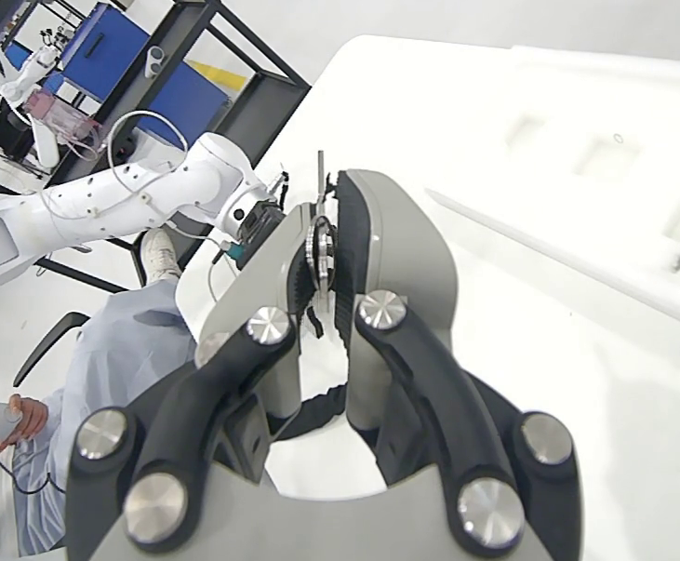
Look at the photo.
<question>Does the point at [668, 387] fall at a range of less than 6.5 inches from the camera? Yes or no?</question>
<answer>No.</answer>
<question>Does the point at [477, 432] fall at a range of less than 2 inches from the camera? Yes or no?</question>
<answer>No.</answer>
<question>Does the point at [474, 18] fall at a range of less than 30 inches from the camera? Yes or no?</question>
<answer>No.</answer>
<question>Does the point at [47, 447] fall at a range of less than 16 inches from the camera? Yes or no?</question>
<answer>No.</answer>
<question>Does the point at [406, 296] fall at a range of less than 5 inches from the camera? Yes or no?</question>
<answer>Yes.</answer>
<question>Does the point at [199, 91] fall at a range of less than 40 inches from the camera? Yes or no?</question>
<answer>No.</answer>
